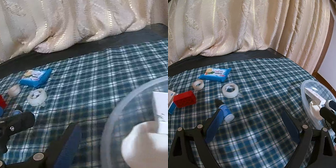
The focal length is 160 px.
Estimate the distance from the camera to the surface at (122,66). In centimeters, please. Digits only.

33.7

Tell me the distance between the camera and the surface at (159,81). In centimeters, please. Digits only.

21.0

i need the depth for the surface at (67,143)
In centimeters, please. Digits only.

9.4

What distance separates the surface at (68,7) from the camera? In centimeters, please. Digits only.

50.9

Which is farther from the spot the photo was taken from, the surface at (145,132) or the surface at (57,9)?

surface at (57,9)

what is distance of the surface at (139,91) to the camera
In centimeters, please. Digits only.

20.6

